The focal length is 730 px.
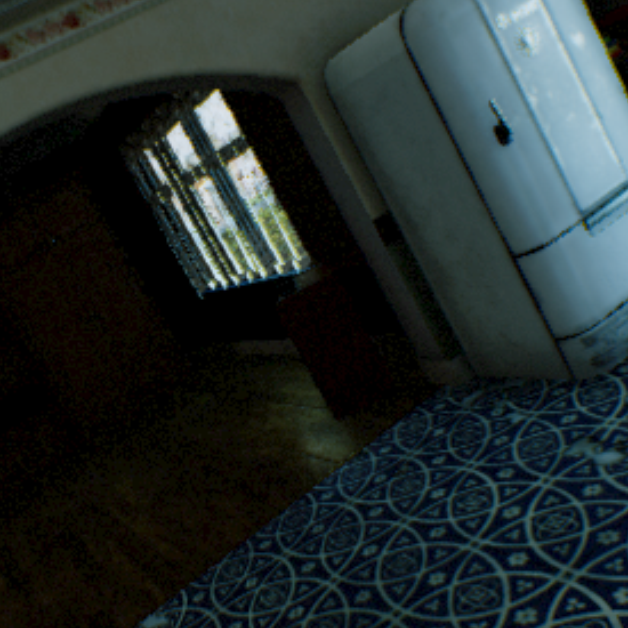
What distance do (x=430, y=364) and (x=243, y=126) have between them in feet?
7.15

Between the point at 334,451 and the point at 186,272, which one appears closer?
the point at 334,451

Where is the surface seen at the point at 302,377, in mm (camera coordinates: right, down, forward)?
(-148, 539, 6218)

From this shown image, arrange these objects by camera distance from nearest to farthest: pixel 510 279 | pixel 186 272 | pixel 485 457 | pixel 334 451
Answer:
pixel 485 457 < pixel 510 279 < pixel 334 451 < pixel 186 272

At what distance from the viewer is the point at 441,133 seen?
12.5 feet

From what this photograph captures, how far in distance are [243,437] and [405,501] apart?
2.11 meters

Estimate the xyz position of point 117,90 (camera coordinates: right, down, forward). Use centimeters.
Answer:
(-104, -117, 368)

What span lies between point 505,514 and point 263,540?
1.30 metres

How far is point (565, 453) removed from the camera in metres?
3.48

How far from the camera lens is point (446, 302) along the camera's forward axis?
4.48 m

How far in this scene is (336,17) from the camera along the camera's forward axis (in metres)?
4.34

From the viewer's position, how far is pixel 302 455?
4729 millimetres

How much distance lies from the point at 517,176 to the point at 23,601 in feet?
12.8

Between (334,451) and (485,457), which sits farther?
(334,451)

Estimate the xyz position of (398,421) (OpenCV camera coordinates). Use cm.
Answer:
(45, 64, 456)

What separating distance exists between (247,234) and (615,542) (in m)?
4.52

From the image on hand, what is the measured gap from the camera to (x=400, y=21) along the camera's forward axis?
3.67 m

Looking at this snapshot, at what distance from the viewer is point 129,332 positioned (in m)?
7.42

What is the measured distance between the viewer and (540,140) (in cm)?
386

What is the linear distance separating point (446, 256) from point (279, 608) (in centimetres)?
208

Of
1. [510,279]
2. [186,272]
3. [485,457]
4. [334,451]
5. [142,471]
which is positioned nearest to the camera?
[485,457]

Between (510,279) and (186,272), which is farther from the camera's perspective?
(186,272)

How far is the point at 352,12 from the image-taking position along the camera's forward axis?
14.4ft
